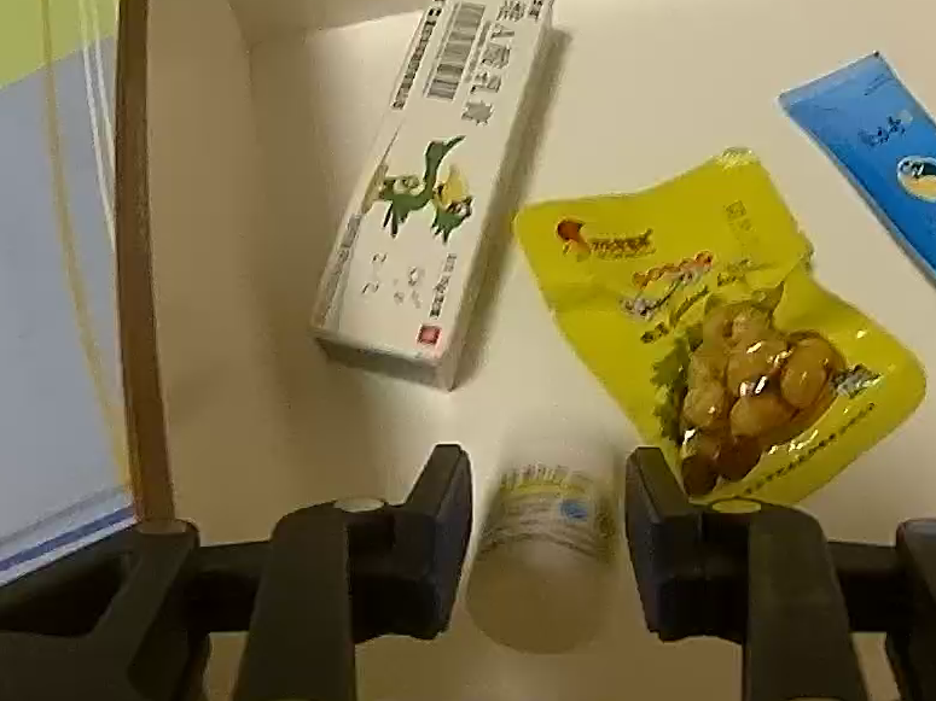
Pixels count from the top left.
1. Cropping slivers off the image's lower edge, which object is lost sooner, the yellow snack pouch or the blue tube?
The yellow snack pouch
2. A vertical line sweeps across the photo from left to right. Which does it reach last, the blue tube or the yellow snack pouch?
The blue tube
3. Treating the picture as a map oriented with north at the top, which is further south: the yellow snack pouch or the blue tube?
The yellow snack pouch
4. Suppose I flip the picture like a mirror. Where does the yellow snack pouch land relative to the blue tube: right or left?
Right
